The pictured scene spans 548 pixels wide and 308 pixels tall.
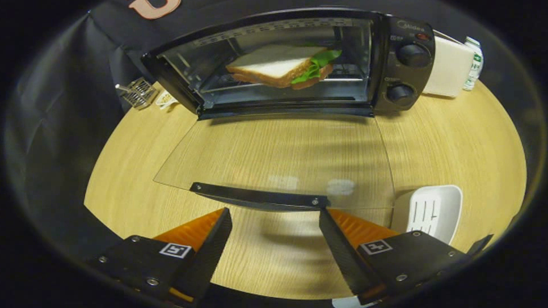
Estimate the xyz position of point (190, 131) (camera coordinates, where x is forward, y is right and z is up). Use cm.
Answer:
(34.1, -16.5, 4.9)

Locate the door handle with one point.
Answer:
(260, 196)

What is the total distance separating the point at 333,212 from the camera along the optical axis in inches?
5.25

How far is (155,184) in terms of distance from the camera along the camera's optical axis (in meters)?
0.306

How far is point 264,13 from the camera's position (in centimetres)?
13.1

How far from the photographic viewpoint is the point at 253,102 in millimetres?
277

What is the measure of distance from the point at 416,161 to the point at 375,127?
0.083m

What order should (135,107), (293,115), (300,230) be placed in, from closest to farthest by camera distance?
(300,230) < (293,115) < (135,107)

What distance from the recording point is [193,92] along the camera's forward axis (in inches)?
10.83

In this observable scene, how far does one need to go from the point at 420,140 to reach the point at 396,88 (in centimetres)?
10.4

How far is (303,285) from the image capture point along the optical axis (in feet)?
0.539

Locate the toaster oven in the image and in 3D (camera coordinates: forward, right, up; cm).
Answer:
[296, 64], at (19.1, 2.7, 11.8)

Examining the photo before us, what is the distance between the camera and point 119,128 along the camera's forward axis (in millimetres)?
489

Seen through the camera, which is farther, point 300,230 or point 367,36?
point 300,230

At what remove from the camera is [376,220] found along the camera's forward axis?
18.7 cm

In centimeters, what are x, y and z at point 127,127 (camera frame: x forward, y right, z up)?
(46.3, -47.7, 9.5)

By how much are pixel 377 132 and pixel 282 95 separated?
0.514ft

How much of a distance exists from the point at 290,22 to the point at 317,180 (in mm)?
216

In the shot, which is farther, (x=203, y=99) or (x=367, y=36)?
(x=203, y=99)
